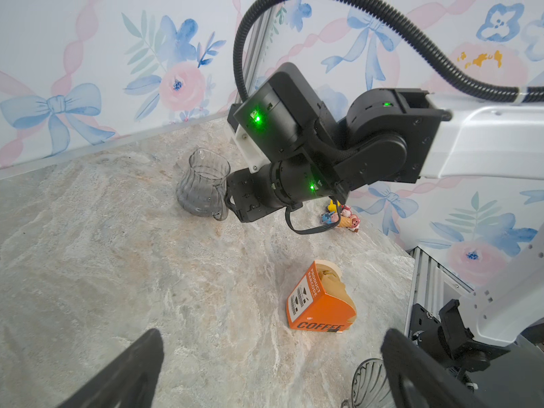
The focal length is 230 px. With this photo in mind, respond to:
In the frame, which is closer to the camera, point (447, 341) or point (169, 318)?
point (169, 318)

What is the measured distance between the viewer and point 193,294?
37.2 cm

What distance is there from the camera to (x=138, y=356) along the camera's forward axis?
0.253 feet

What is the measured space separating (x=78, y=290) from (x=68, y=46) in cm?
36.4

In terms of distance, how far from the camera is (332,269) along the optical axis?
1.247 feet

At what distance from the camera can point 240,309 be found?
38.4cm

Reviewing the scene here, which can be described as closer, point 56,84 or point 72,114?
point 56,84

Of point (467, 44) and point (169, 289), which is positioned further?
point (467, 44)

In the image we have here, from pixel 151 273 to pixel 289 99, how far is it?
329mm

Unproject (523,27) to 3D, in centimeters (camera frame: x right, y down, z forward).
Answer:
(46.2, -30.4, 42.0)

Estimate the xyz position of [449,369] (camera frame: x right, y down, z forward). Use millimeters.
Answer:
(349, 302, 436)

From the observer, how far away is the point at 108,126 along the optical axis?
0.512m

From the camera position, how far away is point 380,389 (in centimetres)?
32.8

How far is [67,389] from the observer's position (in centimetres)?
25.9

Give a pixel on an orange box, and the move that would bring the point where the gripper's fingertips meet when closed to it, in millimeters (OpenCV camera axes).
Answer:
(321, 310), offset (77, 102, 258)

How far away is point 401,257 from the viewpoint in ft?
2.070

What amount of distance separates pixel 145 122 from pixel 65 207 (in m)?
0.277

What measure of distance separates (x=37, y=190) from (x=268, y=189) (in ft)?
1.299
